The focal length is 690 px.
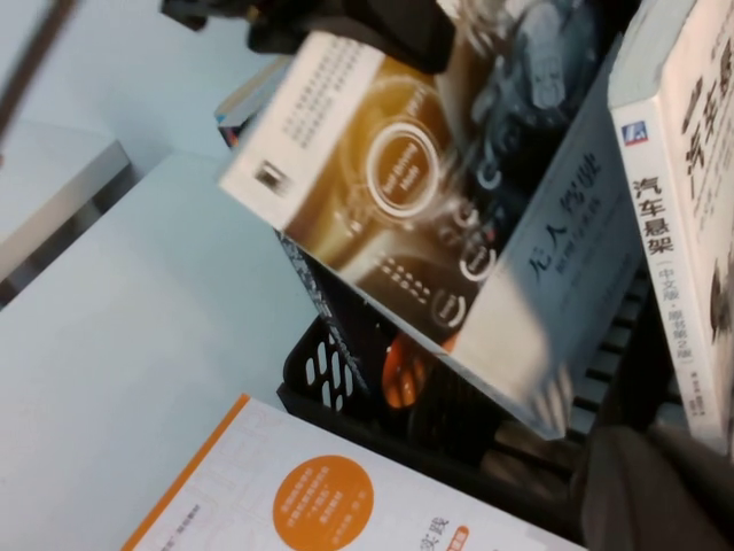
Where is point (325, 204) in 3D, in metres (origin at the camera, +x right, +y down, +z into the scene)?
(-0.015, -0.032, 0.257)

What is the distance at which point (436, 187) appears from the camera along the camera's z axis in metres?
0.286

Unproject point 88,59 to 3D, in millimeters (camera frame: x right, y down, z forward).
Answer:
(-273, -229, 694)

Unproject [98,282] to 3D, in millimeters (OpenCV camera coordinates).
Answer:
(-229, -7, 602)

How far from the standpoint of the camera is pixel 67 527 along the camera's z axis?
1.484 ft

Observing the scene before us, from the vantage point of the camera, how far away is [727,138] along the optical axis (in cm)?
29.6

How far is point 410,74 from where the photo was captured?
271 mm

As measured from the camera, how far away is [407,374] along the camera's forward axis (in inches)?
15.87

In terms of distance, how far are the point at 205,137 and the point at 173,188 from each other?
0.069 meters

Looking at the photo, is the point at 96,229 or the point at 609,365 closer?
the point at 609,365

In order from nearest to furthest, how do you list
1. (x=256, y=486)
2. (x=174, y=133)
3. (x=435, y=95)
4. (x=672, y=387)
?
(x=435, y=95)
(x=256, y=486)
(x=672, y=387)
(x=174, y=133)

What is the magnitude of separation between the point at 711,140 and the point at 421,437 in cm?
19.0

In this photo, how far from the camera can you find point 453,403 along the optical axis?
1.265 feet

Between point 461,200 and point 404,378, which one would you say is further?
point 404,378

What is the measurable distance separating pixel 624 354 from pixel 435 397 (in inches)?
3.82

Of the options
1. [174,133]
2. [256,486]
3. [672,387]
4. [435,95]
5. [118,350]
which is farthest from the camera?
[174,133]

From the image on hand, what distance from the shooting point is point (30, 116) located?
0.839 m

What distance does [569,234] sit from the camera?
0.357 m

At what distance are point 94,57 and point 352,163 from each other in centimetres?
53.0

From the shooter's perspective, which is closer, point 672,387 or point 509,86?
point 509,86

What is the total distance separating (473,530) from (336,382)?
13.4cm

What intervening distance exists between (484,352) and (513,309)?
0.027 meters

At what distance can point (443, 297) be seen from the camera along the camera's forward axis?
0.976ft
